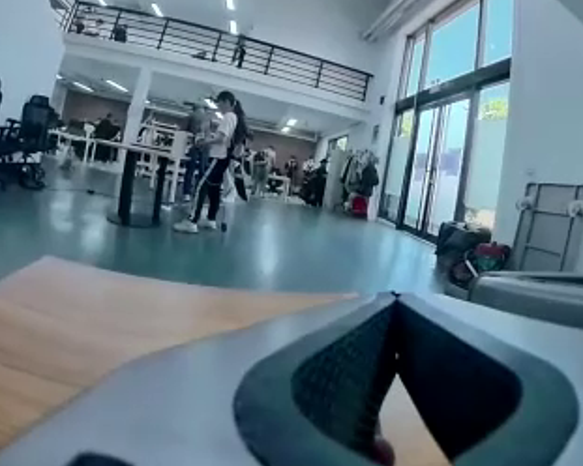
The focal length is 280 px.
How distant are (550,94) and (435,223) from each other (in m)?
2.70

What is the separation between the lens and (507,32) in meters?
2.44

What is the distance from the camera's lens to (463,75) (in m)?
3.31

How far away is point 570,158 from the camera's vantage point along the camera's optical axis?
1.57m

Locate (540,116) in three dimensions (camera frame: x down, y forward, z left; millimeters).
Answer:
(-1032, 1845, -2371)

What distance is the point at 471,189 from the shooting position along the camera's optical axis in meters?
3.33

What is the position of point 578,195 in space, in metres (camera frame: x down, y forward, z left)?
(-0.154, 1.503, -2.250)

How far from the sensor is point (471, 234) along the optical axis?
8.624ft

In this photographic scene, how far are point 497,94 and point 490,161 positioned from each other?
1.00 meters

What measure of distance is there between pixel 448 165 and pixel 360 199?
2454 millimetres

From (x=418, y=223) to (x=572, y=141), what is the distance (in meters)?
3.07

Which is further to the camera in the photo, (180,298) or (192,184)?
(192,184)

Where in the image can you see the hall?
(218,160)

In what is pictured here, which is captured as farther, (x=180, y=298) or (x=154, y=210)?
(x=154, y=210)

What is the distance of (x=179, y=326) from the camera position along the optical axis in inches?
28.64

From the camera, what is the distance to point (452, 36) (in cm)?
367.1

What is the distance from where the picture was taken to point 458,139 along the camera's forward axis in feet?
11.80

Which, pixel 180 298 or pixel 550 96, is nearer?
pixel 180 298
